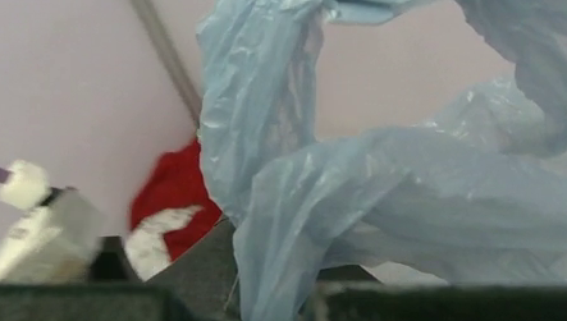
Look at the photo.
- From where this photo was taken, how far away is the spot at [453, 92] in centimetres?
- about 84.0cm
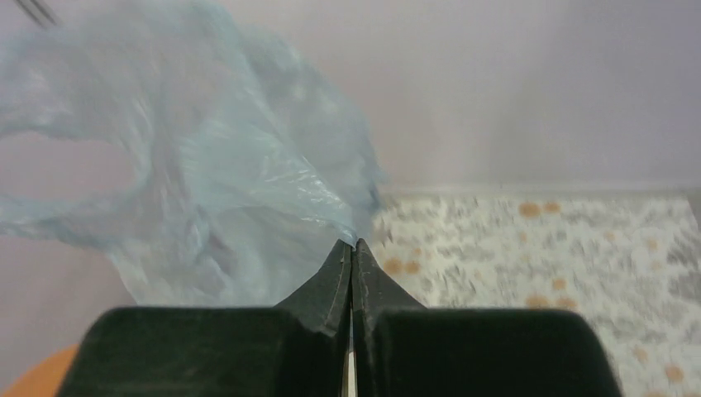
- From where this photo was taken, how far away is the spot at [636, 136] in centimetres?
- about 58.5cm
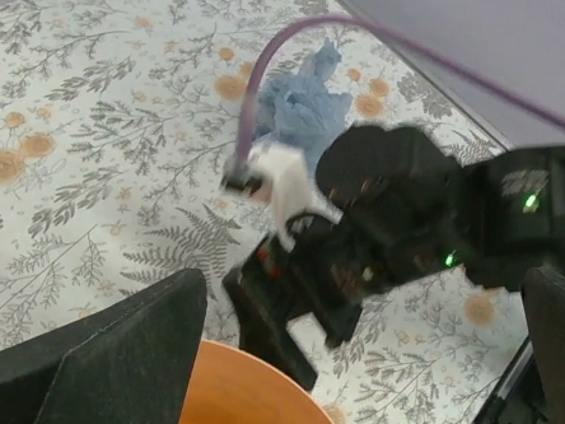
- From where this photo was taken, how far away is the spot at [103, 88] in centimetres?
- about 65.1cm
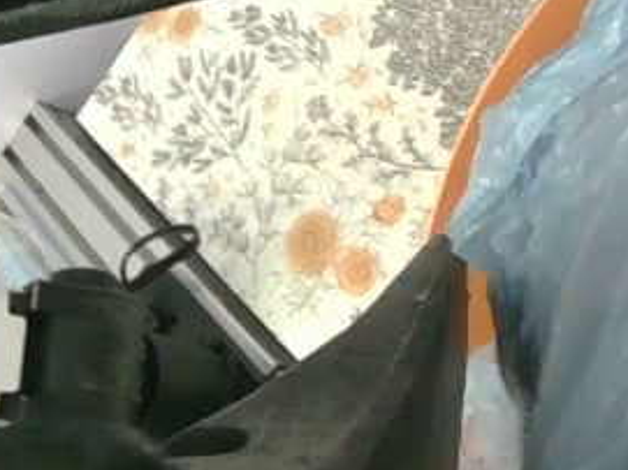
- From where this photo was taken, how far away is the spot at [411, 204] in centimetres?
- about 56.4cm
